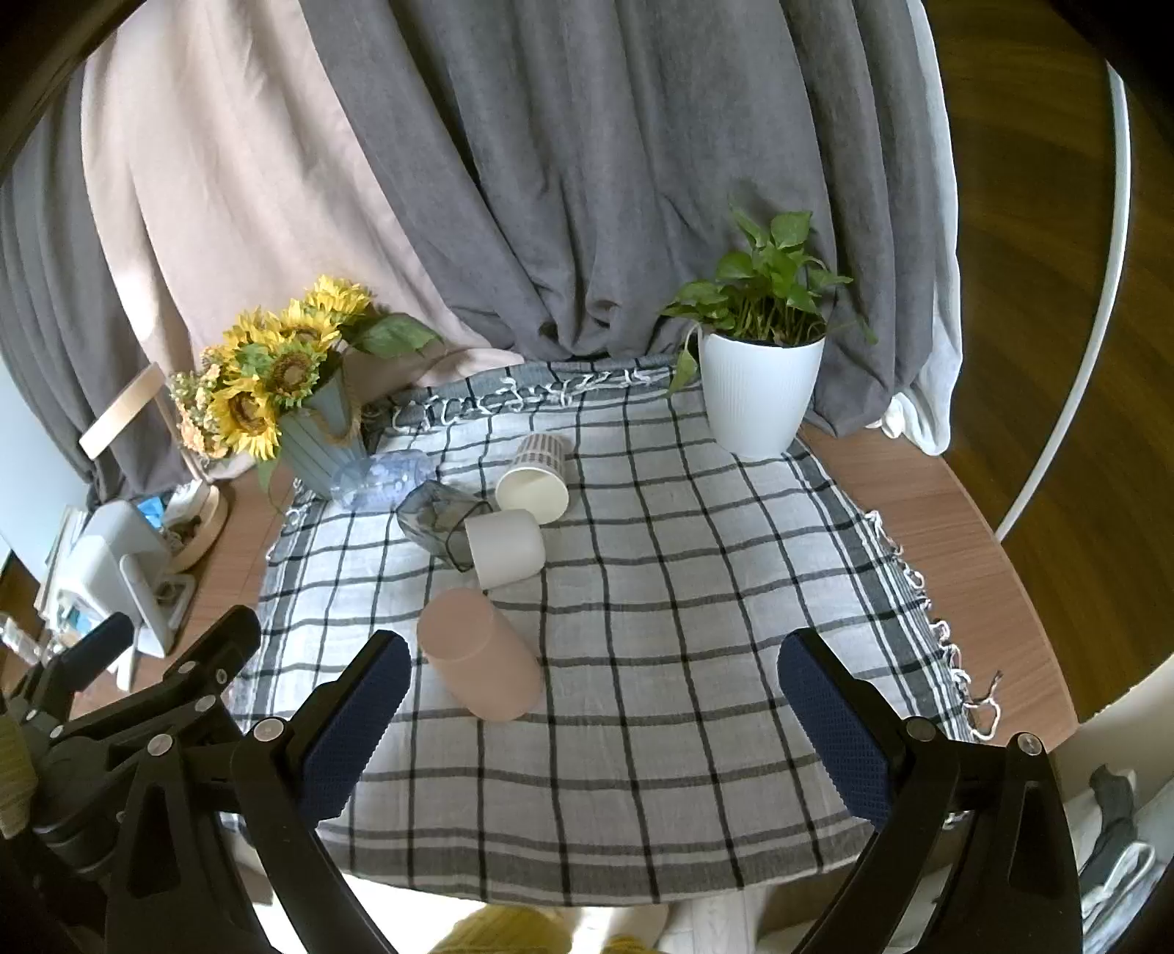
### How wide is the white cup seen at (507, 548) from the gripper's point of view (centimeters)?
6.5 centimeters.

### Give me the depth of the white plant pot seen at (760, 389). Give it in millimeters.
429 millimeters.

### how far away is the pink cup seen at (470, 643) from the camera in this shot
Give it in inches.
10.7 inches.

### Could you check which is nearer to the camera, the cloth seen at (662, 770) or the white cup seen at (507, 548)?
The cloth.

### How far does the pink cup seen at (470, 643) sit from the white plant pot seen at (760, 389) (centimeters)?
35.9 centimeters.

